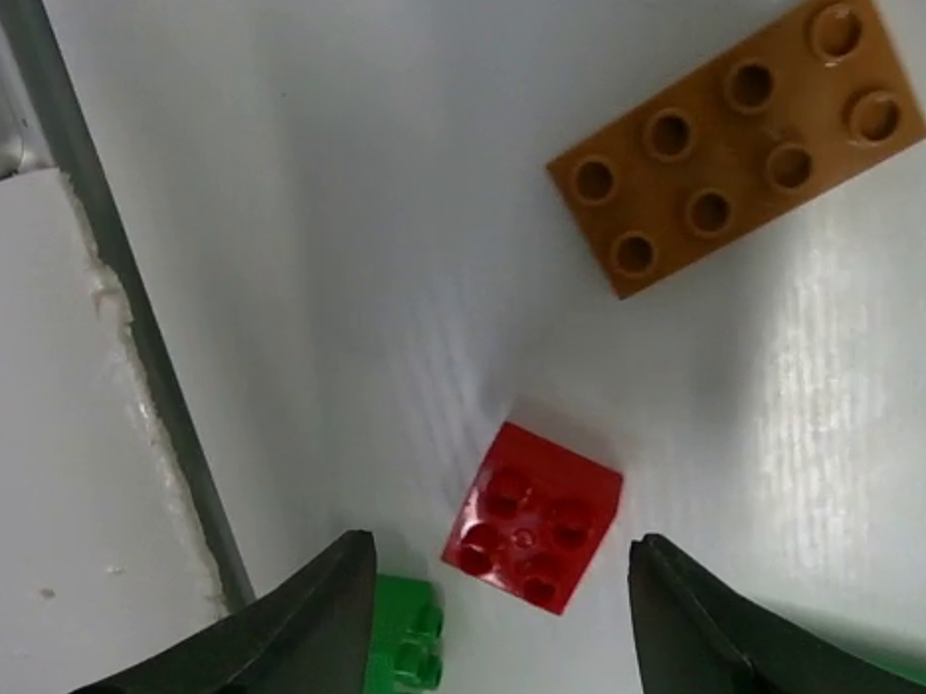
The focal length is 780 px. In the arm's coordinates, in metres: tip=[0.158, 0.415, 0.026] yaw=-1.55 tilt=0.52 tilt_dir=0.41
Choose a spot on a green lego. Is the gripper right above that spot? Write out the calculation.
Green lego: pixel (406, 665)
Spot straight below the gripper: (525, 490)
Error right in the image ≈ -0.028 m
Error up in the image ≈ -0.047 m
Image right, in the arm's axes = (cos(yaw), sin(yaw)) = (cos(-1.55), sin(-1.55)) = (0.021, -1.000)
Image up, in the arm's axes = (-sin(yaw), cos(yaw)) = (1.000, 0.021)
Move = error right × image right + error up × image up = -0.028 × (0.021, -1.000) + (-0.047) × (1.000, 0.021) = (-0.048, 0.027) m
Target = tip + move = (0.158, 0.415) + (-0.048, 0.027) = (0.110, 0.442) m
Length of the move = √((-0.048)² + 0.027²) = 0.055 m
Lined up (within 0.02 m)? 0.055 ≥ 0.02, so no
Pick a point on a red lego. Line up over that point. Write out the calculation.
Red lego: pixel (543, 503)
Spot straight below the gripper: (525, 490)
Error right in the image ≈ 0.004 m
Error up in the image ≈ -0.003 m
Image right, in the arm's axes = (cos(yaw), sin(yaw)) = (cos(-1.55), sin(-1.55)) = (0.021, -1.000)
Image up, in the arm's axes = (-sin(yaw), cos(yaw)) = (1.000, 0.021)
Move = error right × image right + error up × image up = 0.004 × (0.021, -1.000) + (-0.003) × (1.000, 0.021) = (-0.003, -0.004) m
Target = tip + move = (0.158, 0.415) + (-0.003, -0.004) = (0.155, 0.411) m
Length of the move = √((-0.003)² + (-0.004)²) = 0.005 m
Lined up before the move (within 0.02 m)? 0.005 < 0.02, so yes
